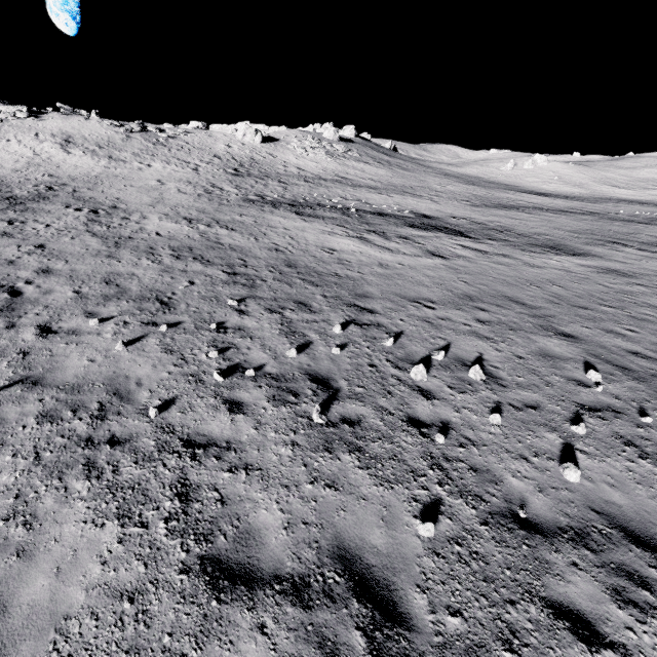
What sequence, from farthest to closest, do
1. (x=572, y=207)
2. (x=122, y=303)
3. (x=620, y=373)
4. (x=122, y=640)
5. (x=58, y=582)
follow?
(x=572, y=207), (x=122, y=303), (x=620, y=373), (x=58, y=582), (x=122, y=640)

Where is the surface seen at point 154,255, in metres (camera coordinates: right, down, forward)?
(-7.29, -3.07, 13.76)

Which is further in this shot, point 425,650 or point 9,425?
point 9,425

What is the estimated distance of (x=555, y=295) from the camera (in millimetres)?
13430

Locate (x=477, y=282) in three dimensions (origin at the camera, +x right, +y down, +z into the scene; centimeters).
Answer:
(638, -195, 1404)

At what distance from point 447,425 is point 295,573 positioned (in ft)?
12.6

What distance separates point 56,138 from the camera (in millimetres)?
37562

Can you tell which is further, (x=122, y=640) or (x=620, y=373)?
(x=620, y=373)

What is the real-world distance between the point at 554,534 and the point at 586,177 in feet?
305

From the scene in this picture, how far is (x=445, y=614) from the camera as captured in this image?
3832 millimetres

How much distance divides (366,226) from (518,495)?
19.4 m

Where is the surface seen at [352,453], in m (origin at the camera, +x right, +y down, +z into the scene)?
(0.42, 2.18, 5.75)

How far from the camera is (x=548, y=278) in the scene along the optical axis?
1524 centimetres

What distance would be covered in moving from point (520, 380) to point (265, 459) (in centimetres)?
637

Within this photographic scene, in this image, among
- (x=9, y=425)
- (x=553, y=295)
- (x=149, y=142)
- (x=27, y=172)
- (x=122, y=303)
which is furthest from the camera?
(x=149, y=142)

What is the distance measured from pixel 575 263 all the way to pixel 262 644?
70.1ft

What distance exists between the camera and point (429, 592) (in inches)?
158

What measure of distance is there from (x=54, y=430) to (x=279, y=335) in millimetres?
5036

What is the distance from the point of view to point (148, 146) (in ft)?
133

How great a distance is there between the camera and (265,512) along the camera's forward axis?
473 cm

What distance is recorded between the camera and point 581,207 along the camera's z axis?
39.5 metres

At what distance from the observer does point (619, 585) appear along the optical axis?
13.9ft

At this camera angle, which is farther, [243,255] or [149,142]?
[149,142]
